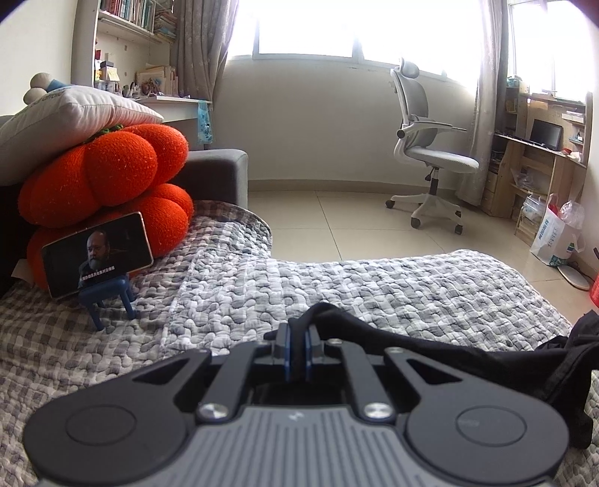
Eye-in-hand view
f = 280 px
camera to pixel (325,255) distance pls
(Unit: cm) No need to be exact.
130 cm
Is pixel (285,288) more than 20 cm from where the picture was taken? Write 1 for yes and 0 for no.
1
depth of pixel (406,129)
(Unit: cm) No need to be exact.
142 cm
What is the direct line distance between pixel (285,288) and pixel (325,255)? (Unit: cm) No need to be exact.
95 cm
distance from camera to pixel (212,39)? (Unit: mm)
1404 mm
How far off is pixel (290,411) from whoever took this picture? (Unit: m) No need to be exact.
0.06 m
